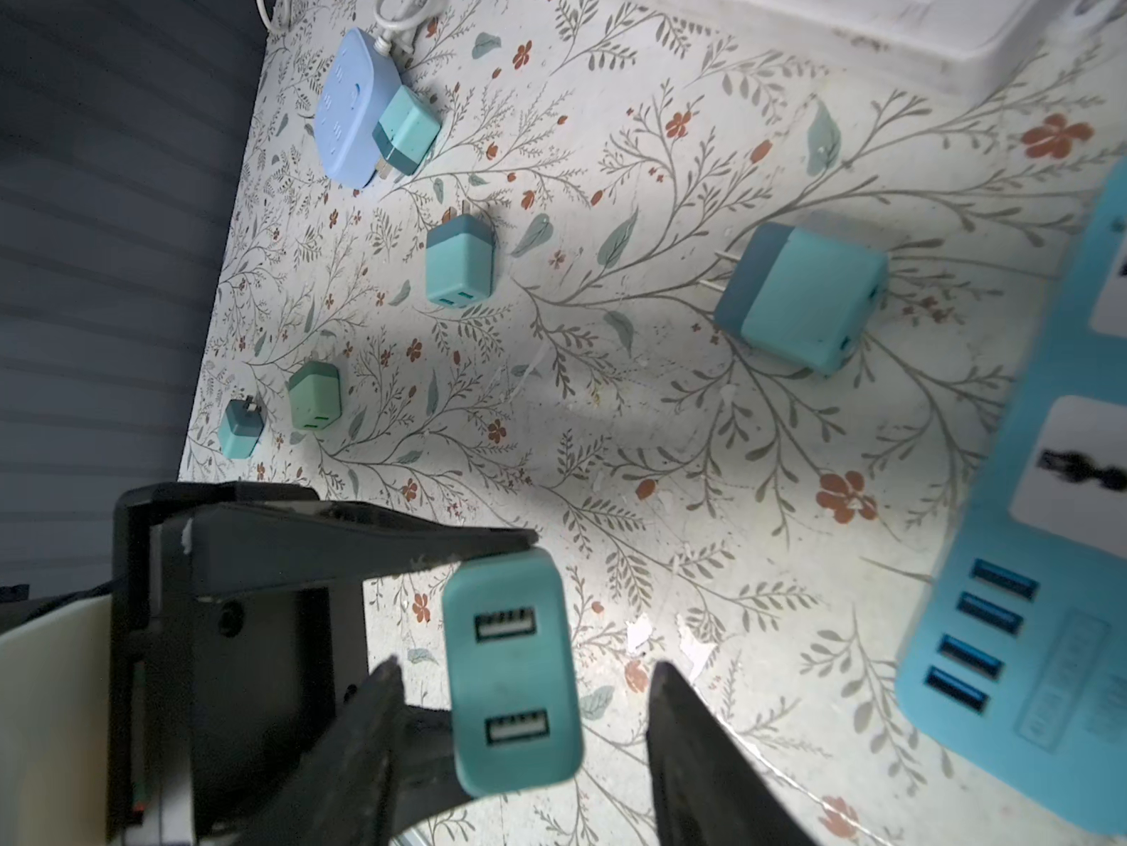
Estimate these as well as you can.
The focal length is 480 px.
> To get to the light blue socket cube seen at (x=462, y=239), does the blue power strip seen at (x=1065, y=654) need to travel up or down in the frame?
Up.
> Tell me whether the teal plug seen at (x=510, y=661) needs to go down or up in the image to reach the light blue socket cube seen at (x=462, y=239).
Up.
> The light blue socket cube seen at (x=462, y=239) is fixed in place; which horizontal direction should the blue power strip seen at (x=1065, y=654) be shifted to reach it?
Left.
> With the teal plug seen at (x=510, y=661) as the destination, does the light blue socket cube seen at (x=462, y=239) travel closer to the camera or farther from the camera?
Closer.
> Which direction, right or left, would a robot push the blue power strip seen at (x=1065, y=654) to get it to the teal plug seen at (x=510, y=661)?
Left.
